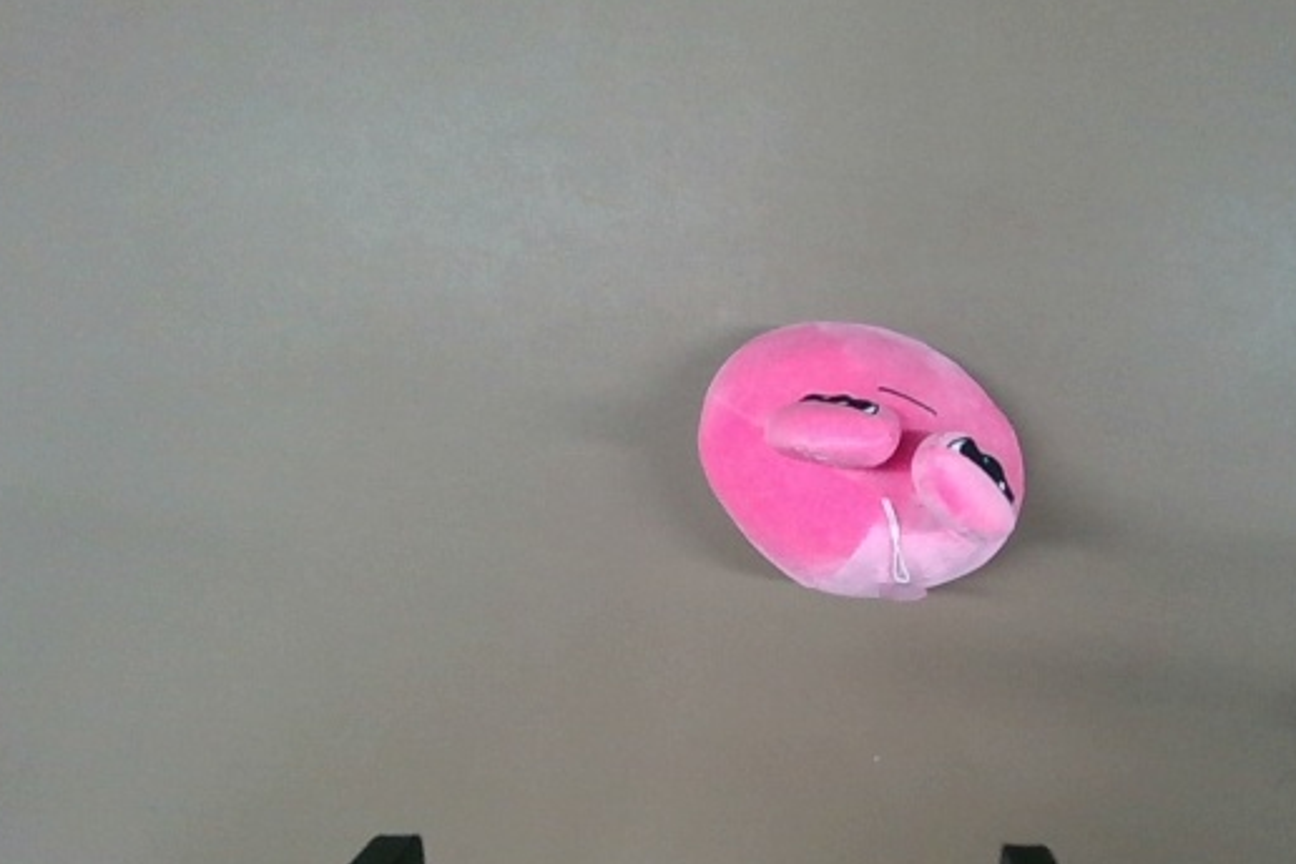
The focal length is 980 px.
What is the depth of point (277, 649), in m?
0.678
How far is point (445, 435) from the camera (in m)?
0.638
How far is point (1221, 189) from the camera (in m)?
0.572
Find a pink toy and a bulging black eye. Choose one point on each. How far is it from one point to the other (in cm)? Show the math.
Pink toy: pixel (862, 463), depth ≈ 44.8 cm
Bulging black eye: pixel (963, 445), depth ≈ 46.0 cm
Gap across the image ≈ 4.9 cm
Depth gap = 46.0 - 44.8 = 1.2 cm
Total distance = √(gap across the image² + depth gap²) = √(4.9² + 1.2²) = 5.0 cm
